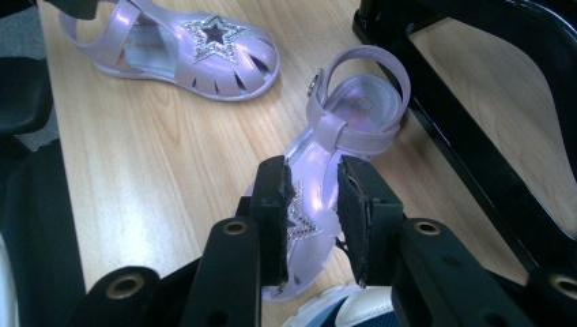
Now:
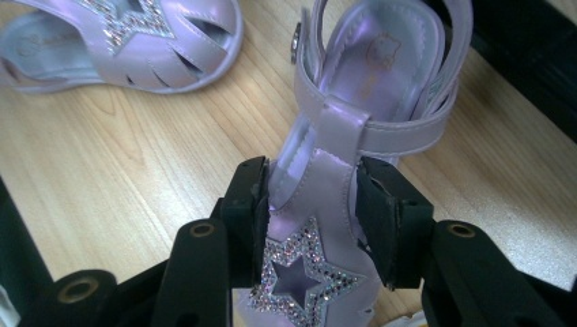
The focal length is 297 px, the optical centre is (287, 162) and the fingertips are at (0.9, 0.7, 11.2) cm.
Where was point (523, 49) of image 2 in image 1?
[444, 126]
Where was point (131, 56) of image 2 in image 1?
[204, 67]
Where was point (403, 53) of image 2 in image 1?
[375, 111]
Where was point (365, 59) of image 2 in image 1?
[352, 108]
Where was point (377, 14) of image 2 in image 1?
[364, 85]
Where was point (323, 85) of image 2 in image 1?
[325, 109]
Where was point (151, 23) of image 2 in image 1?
[226, 52]
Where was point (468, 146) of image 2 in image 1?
[406, 179]
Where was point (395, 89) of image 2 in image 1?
[367, 129]
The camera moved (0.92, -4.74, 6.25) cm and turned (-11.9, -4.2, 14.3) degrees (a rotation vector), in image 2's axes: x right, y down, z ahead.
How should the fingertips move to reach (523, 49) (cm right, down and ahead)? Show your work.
Same point in image 1: (444, 126)
Lens distortion: small
Without the rotation = (444, 126) rotated by (11.9, 4.2, -14.3) degrees = (461, 13)
Parallax in x = 461 - 523 = -62 px
Pixels from centre = 461 - 287 = 174 px
Depth = (focal length * move right - pixels from centre * move ahead) / parallax = (297 * 0.92 - 174 * 6.25) / (-62) = (273.24 - 1087.5) / (-62) = -814.26 / (-62) = 13.1 cm
Right of the camera = (x - centre x) * depth / focal length = (523 - 287) * 13.1 / 297 = 10.4 cm
Down from the camera = (y - centre y) * depth / focal length = (49 - 162) * 13.1 / 297 = -5.0 cm
Offset = (right, down, depth) - fingertips = (10.4, -5.0, 13.1) - (0.9, 0.7, 11.2) = (9.5, -5.7, 1.9) cm
Is that point where the fingertips would close? no
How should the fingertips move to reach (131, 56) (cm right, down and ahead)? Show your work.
Same point in image 1: (204, 67)
Lens distortion: small
Without the rotation = (204, 67) rotated by (11.9, 4.2, -14.3) degrees = (191, 20)
Parallax in x = 191 - 131 = 60 px
Pixels from centre = 191 - 287 = -96 px
Depth = (focal length * move right - pixels from centre * move ahead) / parallax = (297 * 0.92 - (-96) * 6.25) / 60 = (273.24 - (-600)) / 60 = 873.24 / 60 = 14.6 cm
Right of the camera: about -7.8 cm
Down from the camera: about -5.3 cm
Offset = (right, down, depth) - fingertips = (-7.8, -5.3, 14.6) - (0.9, 0.7, 11.2) = (-8.7, -6.0, 3.4) cm
Is that point where the fingertips would close? no
